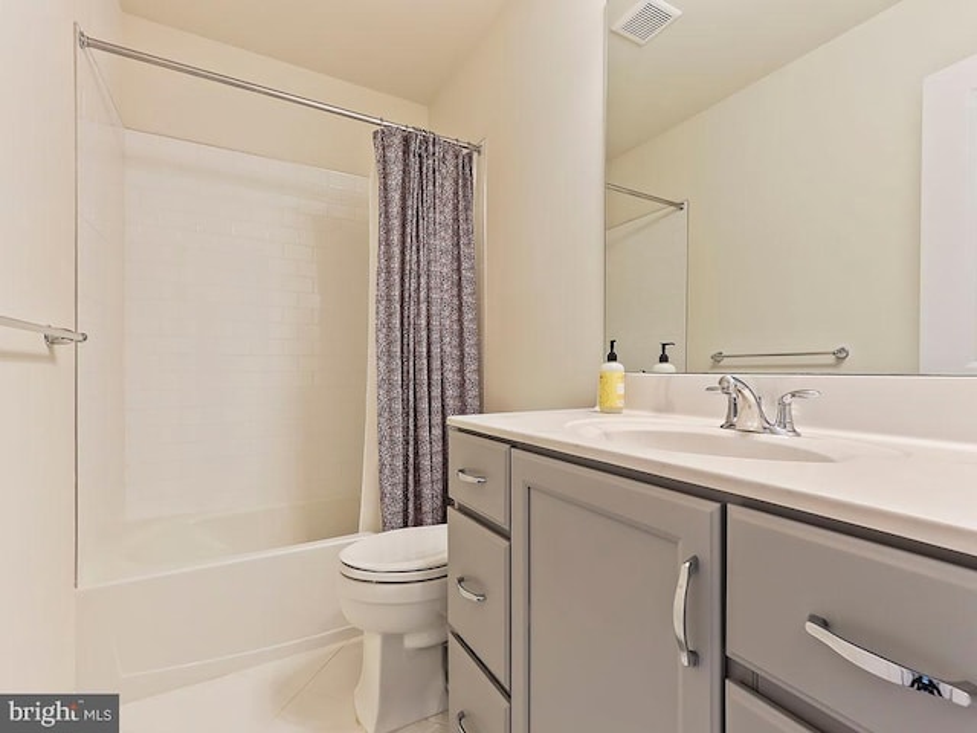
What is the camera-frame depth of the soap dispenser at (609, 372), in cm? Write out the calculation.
Edges: (613, 339), (610, 413)
Actual size parallel to the image plane ≈ 20.9 cm
Apparent size = √((613 - 610)² + (413 - 339)²) = 74 px
Focal length ≈ 480 px
Distance from the camera = focal length · actual size / apparent size = 480 · 20.9 / 74 = 135.6 cm
